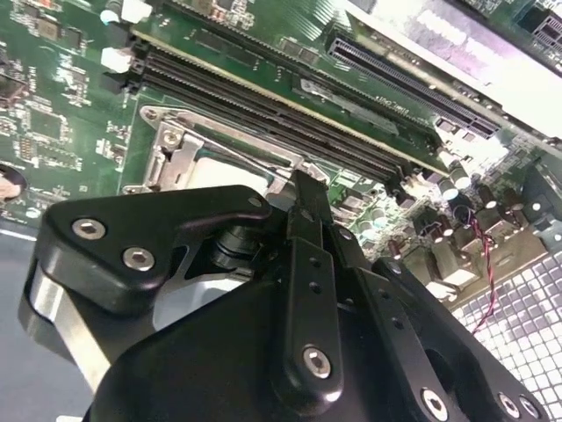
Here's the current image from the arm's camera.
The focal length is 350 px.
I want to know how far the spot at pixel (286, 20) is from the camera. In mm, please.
136
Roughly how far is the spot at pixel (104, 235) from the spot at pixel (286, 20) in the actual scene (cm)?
10.9
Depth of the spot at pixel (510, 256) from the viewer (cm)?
20.1
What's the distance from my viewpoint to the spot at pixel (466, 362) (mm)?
89
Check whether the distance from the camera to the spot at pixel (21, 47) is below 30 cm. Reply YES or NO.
YES
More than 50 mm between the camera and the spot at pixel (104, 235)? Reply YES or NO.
YES
